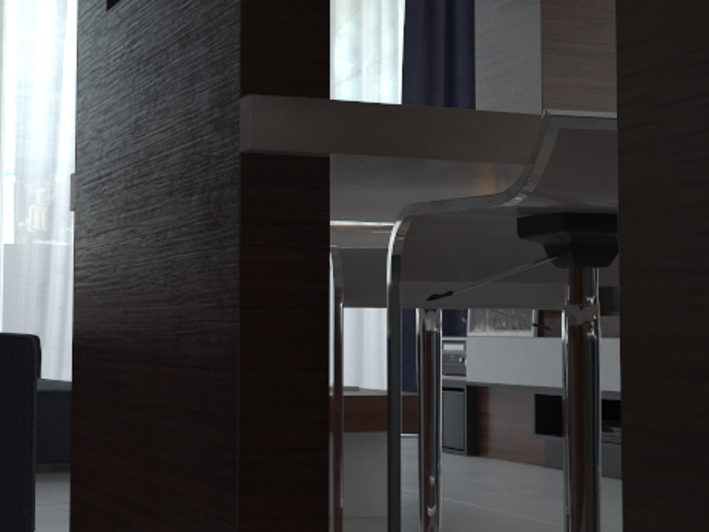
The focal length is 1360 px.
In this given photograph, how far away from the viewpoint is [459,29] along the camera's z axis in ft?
23.9

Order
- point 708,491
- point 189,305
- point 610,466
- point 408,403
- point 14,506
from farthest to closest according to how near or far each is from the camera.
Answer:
point 610,466, point 408,403, point 14,506, point 189,305, point 708,491

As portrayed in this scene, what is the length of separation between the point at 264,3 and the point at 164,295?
407mm

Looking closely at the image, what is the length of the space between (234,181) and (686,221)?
2.44ft

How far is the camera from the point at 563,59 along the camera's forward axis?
5.56 metres

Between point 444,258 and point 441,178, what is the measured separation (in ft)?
0.60

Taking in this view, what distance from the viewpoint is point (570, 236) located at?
5.53 ft

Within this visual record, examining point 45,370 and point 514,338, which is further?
point 45,370

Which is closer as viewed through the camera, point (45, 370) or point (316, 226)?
point (316, 226)

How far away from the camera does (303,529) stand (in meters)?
1.48

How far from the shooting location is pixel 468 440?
585cm

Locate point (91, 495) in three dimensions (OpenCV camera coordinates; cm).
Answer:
(-39, 34, 198)

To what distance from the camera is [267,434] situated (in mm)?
1468

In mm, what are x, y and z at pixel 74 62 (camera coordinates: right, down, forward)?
(-1338, -979, 6374)

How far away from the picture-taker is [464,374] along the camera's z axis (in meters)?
6.31

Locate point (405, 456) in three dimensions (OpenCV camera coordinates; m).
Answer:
(0.21, 0.80, 5.81)

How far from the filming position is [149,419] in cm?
173

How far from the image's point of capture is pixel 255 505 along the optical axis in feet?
4.78

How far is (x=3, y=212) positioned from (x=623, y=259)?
18.9 feet

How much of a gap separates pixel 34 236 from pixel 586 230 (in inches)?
194

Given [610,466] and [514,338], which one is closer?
[610,466]

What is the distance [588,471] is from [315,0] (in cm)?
67

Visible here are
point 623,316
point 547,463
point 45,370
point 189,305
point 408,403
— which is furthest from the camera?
point 45,370
